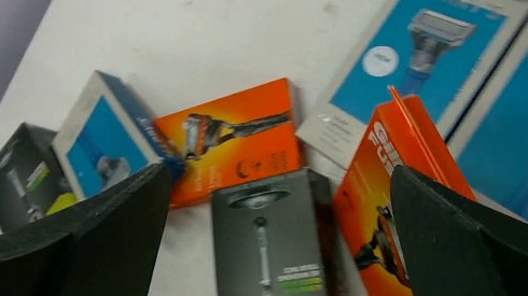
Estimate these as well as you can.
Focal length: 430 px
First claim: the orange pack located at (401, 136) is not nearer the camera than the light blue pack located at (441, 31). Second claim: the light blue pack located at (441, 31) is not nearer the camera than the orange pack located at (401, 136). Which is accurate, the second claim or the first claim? the second claim
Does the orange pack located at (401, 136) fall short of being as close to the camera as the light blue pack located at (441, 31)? no
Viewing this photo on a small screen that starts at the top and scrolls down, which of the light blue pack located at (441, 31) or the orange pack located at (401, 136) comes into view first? the light blue pack
